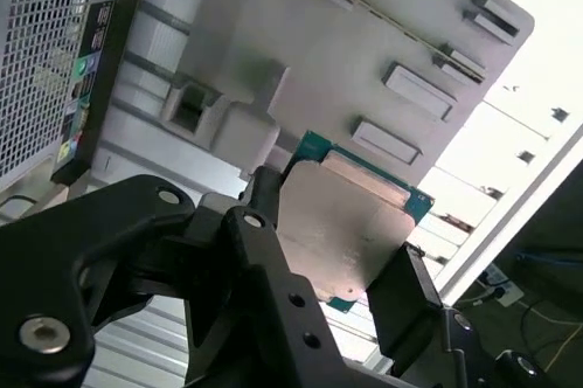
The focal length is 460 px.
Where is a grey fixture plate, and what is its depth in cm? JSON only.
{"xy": [317, 52], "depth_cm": 34.3}
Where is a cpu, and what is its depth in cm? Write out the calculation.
Pixel: (344, 230)
Endpoints: (279, 191), (390, 257)
Size in pixels = √((390 − 279)² + (257 − 191)²) = 129 px
Actual size ≈ 4.1 cm
Distance from the camera = focal length × actual size ÷ size in pixels = 460 × 4.1 ÷ 129 = 14.6 cm
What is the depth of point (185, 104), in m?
0.35
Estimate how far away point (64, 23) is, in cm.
26.8
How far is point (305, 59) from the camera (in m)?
0.35
